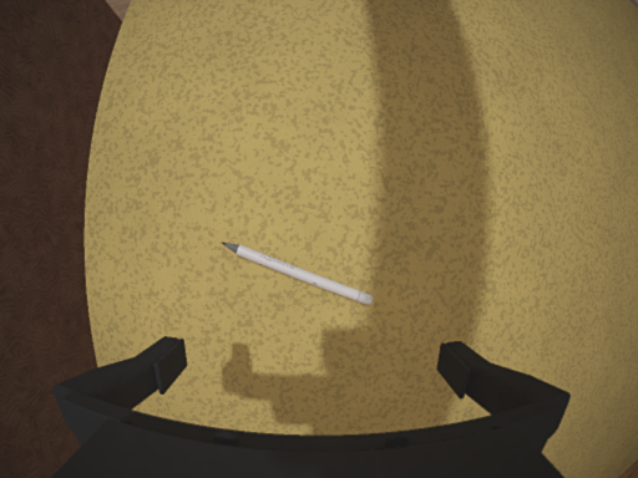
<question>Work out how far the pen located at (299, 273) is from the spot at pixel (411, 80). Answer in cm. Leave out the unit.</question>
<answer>16.4</answer>
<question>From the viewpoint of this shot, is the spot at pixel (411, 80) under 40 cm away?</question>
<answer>Yes</answer>
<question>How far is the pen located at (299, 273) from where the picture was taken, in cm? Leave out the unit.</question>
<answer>18.4</answer>
